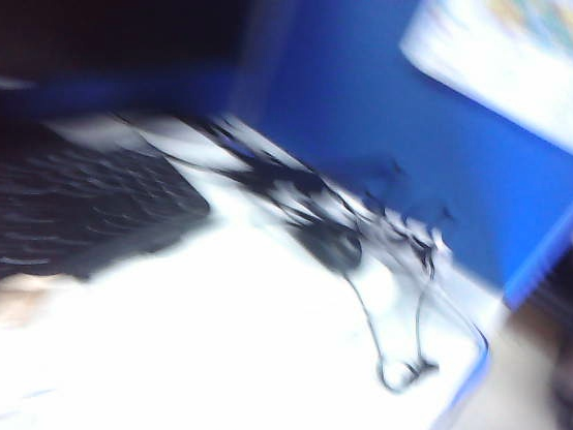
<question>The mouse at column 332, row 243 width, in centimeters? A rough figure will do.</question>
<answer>About 5 centimeters.</answer>
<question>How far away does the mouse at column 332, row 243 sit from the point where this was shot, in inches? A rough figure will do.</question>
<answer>About 21 inches.</answer>
